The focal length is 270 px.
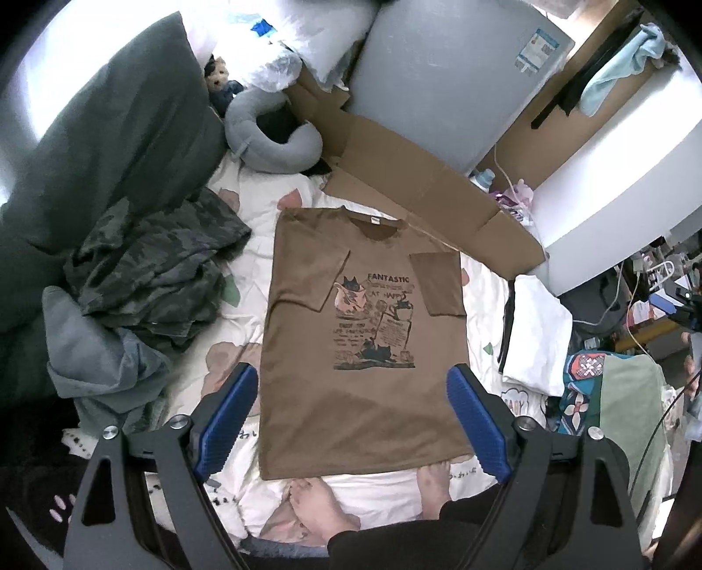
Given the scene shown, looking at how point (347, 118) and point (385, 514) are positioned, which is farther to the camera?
point (347, 118)

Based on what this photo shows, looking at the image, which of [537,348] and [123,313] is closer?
[123,313]

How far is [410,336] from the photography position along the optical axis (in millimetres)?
685

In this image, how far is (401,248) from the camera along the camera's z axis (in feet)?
2.506

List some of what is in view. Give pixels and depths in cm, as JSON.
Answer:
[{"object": "bed", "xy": [487, 285], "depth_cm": 82.4}]

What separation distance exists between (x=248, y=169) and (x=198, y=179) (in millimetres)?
144

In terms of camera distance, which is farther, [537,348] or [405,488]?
[537,348]

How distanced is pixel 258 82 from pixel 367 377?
833 mm

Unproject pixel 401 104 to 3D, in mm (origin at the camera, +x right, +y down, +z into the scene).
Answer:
(135, -523, 593)

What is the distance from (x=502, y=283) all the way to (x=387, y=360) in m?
0.516

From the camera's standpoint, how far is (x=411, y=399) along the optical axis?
0.614 meters

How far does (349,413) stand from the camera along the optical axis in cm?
56.9

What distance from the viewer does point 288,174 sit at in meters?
0.667

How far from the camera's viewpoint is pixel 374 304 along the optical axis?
0.689 metres

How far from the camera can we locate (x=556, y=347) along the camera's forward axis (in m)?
0.728

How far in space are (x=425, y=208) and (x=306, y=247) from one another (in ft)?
1.337

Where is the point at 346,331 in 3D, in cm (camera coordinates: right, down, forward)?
(-1.3, 9.0, 64.3)

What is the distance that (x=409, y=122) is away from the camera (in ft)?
2.075
